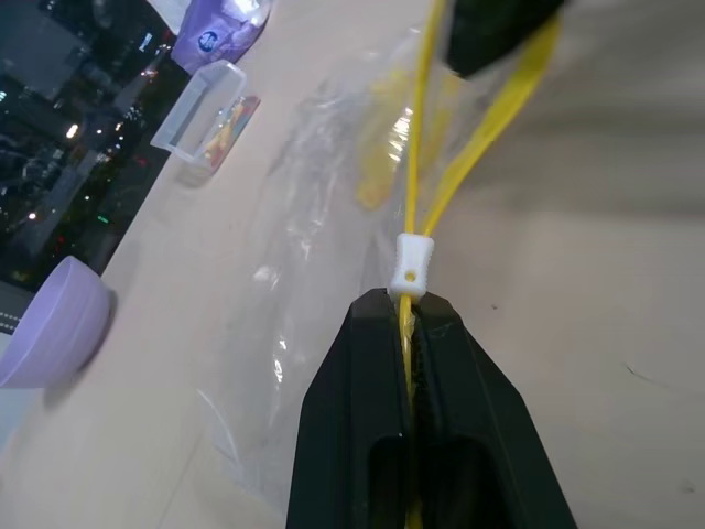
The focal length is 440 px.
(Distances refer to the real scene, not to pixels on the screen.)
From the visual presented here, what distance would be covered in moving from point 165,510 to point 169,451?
0.098ft

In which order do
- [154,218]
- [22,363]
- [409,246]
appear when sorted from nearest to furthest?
[409,246] → [22,363] → [154,218]

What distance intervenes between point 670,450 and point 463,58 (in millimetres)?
112

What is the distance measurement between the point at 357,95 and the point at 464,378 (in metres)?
0.21

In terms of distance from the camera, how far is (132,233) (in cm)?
50.3

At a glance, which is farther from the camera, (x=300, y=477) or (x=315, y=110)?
(x=315, y=110)

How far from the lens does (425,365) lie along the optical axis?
0.07 meters

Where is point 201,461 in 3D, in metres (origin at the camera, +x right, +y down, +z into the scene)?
(-0.071, 0.091, 0.200)

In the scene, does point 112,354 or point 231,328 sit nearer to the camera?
point 231,328

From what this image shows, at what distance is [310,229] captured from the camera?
0.702ft

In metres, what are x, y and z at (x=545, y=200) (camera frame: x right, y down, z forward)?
(0.063, -0.022, 0.141)

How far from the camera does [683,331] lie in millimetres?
101

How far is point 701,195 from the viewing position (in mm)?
111

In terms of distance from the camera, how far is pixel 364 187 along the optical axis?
0.651 ft

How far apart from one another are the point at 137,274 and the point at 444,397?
1.376 ft

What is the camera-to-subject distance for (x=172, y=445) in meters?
0.22

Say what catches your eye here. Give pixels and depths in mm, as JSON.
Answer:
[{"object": "white slider", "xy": [408, 266], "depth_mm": 90}]

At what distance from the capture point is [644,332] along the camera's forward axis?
0.347ft
